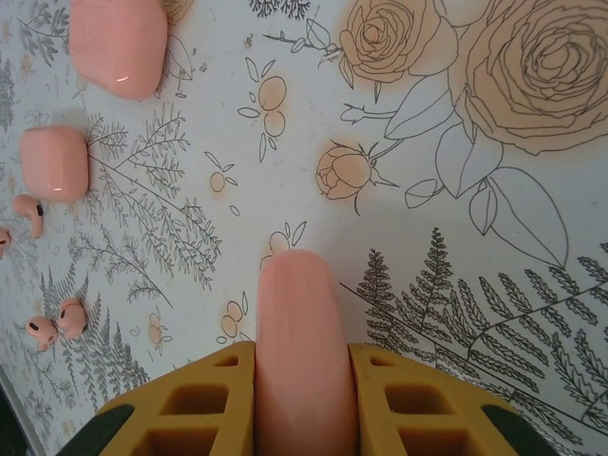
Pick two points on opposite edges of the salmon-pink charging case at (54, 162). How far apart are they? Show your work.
Actual size ~ 4.2 cm
Edges: (54, 125), (54, 200)
Size in pixels = 200 - 125 = 75 px
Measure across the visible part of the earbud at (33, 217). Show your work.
Actual size ~ 3.0 cm
Edges: (19, 194), (42, 230)
Size in pixels = sqrt((42 - 19)**2 + (230 - 194)**2) = 43 px
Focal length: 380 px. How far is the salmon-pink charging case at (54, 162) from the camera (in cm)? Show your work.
Distance from the camera = focal length * actual size / size in pixels = 380 * 4.2 / 75 = 21.3 cm
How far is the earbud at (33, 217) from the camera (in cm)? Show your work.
Distance from the camera = focal length * actual size / size in pixels = 380 * 3.0 / 43 = 26.5 cm
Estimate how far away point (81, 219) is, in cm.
23.3
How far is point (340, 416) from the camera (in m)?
0.070
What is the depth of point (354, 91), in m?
0.107
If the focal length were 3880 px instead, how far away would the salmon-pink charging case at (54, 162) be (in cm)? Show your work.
Distance from the camera = focal length * actual size / size in pixels = 3880 * 4.2 / 75 = 217.3 cm
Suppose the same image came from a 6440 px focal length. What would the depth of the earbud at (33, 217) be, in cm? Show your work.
Distance from the camera = focal length * actual size / size in pixels = 6440 * 3.0 / 43 = 449.3 cm
